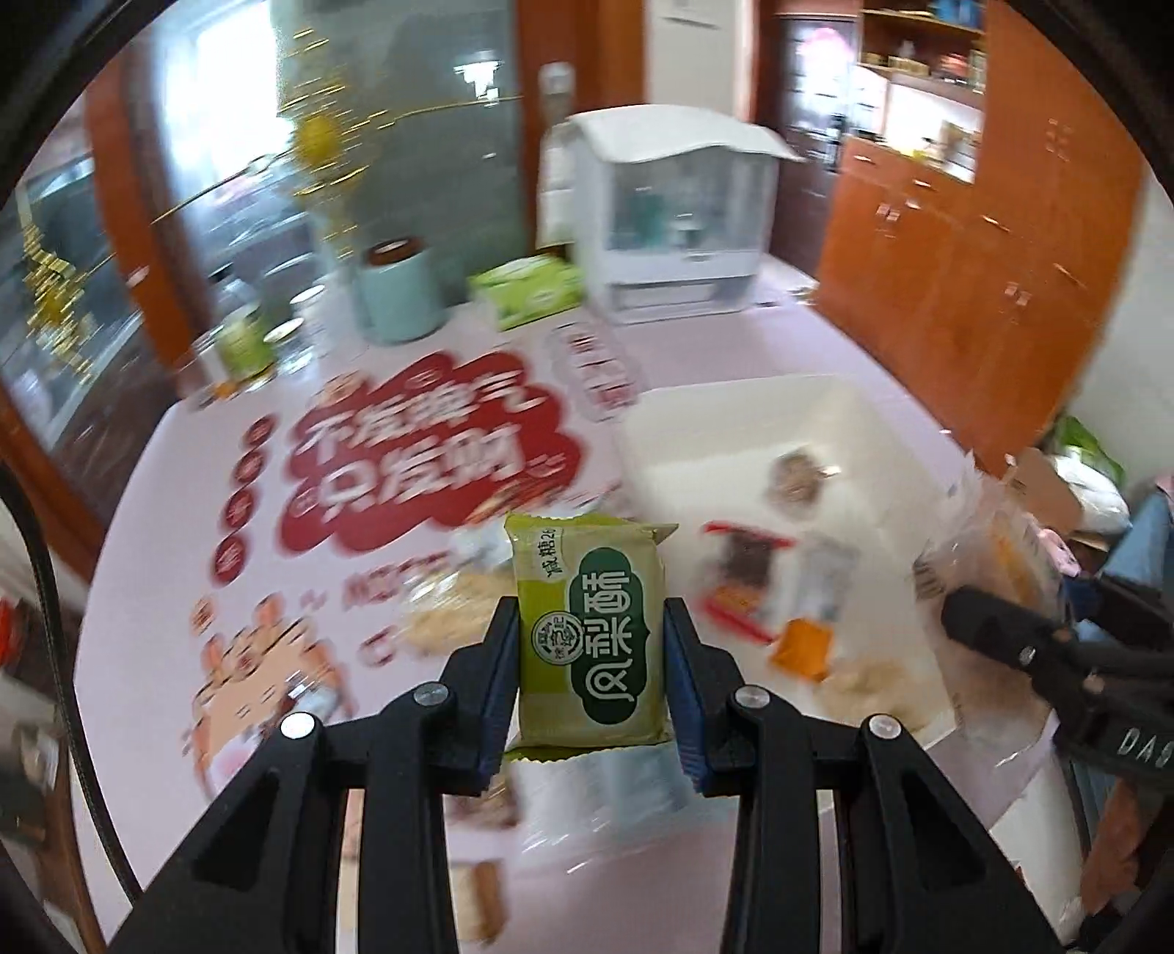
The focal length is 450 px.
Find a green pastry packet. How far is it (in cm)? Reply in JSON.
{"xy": [591, 633], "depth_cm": 10.6}
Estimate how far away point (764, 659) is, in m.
0.29
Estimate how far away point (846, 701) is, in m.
0.24
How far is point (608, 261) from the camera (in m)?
0.50
